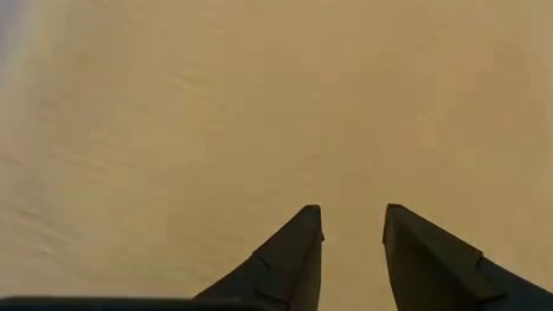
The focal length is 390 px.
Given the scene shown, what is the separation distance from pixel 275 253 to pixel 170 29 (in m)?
0.12

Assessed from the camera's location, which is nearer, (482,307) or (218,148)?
(482,307)

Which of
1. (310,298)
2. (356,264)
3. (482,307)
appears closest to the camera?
(482,307)

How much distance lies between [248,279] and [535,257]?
0.13 m

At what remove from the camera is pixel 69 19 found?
16.4 centimetres

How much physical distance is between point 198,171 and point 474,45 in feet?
0.39

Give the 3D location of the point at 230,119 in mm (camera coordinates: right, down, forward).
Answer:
(-18, -14, 156)

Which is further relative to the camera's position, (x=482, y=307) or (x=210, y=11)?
(x=210, y=11)

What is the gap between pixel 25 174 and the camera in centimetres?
16.0

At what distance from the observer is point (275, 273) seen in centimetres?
6.7

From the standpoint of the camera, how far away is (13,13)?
0.545ft

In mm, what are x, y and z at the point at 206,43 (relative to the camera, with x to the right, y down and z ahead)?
(-28, -45, 158)

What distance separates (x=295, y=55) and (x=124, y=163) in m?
0.08

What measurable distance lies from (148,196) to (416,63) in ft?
0.39

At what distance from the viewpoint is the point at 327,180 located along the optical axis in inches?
5.94

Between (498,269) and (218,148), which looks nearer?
(498,269)

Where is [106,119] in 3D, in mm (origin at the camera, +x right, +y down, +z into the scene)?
(-67, -14, 158)

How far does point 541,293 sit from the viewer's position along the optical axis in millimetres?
56

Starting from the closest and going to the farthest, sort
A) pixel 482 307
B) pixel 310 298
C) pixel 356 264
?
1. pixel 482 307
2. pixel 310 298
3. pixel 356 264

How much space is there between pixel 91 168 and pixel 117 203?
0.02 m

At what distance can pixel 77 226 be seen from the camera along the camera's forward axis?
0.519 feet

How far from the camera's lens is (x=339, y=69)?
6.03 inches

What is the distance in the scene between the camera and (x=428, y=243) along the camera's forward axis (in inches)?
3.00
